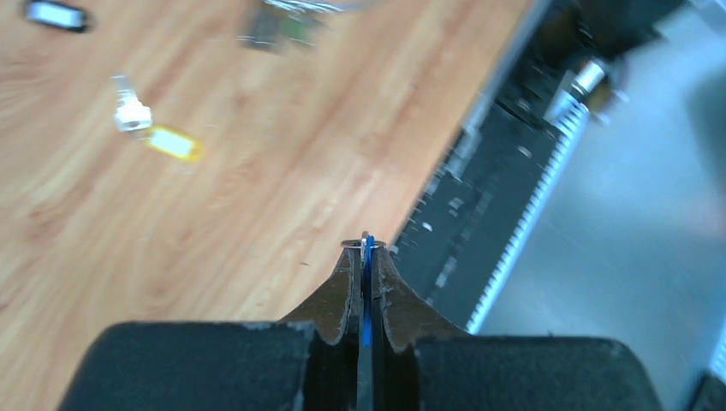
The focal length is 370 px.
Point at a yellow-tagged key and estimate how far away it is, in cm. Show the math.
Position in the image: (167, 140)
Edges: (146, 133), (201, 154)
Span in the image = sqrt((201 - 146)**2 + (154 - 133)**2) = 59 px
True span ~ 5.0 cm
Depth = focal length * true span / span in the image = 370 * 5.0 / 59 = 31.4 cm
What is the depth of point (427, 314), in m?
0.081
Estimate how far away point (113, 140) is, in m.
0.323
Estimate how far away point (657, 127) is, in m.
0.493
